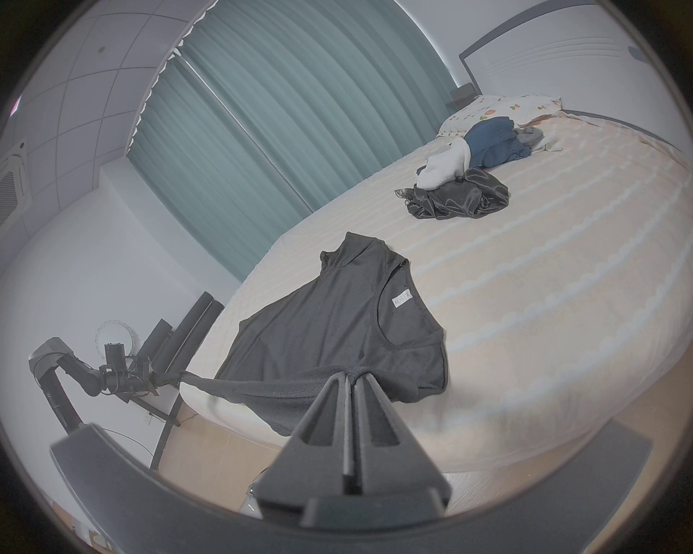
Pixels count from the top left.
### How far from the camera would you say the surface at (x=211, y=376) is? No need to be exact. Tell me briefly.
The surface at (x=211, y=376) sits 51 centimeters from the camera.

### How far from the camera would you say the surface at (x=466, y=151) is? No need to be exact. Tell me briefly.
The surface at (x=466, y=151) sits 34 centimeters from the camera.

### How far from the camera would you say the surface at (x=470, y=335) is? No need to be exact. Tell me briefly.
The surface at (x=470, y=335) sits 18 centimeters from the camera.

### How far from the camera would you say the surface at (x=235, y=244) is? No need to be exact. Tell me briefly.
The surface at (x=235, y=244) sits 218 centimeters from the camera.

